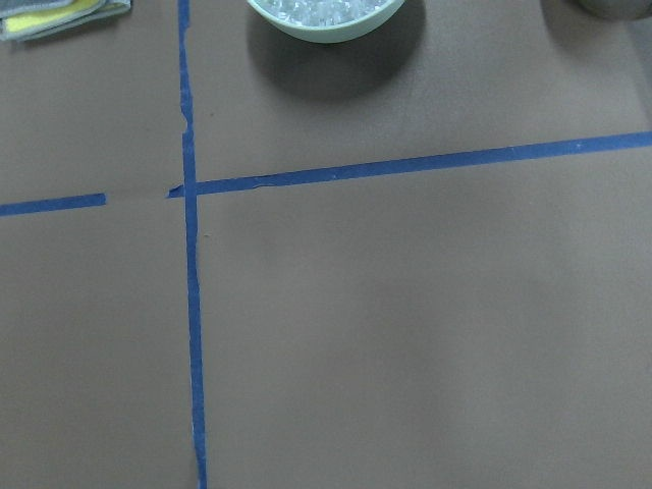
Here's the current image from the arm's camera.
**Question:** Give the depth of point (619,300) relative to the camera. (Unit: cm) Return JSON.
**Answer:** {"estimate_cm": 31.2}

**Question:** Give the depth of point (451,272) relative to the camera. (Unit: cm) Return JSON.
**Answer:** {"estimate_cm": 33.1}

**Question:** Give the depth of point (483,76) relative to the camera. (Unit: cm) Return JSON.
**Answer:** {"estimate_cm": 33.8}

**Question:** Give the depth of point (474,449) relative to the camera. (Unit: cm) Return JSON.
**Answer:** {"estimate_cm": 31.9}

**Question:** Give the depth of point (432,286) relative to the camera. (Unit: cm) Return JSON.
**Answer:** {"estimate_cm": 33.2}

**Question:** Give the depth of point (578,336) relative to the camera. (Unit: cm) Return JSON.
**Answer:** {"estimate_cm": 31.4}

